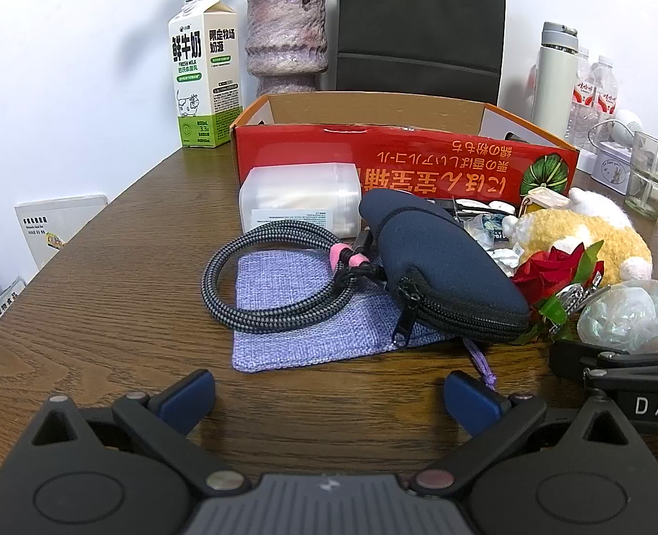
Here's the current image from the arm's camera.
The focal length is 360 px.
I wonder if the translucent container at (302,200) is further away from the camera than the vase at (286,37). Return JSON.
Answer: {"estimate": false}
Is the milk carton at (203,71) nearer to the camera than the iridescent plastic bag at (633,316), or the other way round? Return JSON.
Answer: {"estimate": "iridescent plastic bag"}
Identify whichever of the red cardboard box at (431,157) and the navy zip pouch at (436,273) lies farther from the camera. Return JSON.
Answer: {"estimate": "red cardboard box"}
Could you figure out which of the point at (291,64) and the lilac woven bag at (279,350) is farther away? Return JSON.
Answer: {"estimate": "point at (291,64)"}
